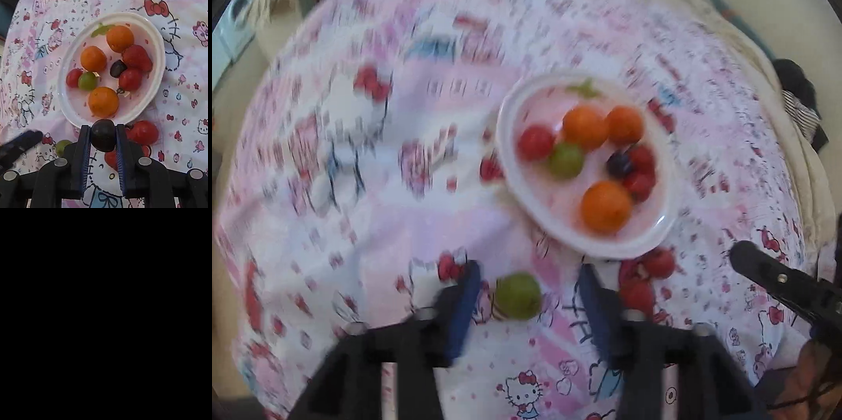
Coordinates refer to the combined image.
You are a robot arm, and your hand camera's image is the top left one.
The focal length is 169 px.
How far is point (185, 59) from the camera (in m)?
0.196
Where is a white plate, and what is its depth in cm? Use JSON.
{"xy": [160, 53], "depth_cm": 20.7}
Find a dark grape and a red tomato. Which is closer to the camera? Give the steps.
Dark grape: at (103, 135), depth ~ 11.2 cm
Red tomato: at (144, 132), depth ~ 18.6 cm
Comparison: 11.2 < 18.6
Closer to the camera: dark grape
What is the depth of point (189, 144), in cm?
16.2
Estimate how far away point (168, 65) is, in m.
0.206
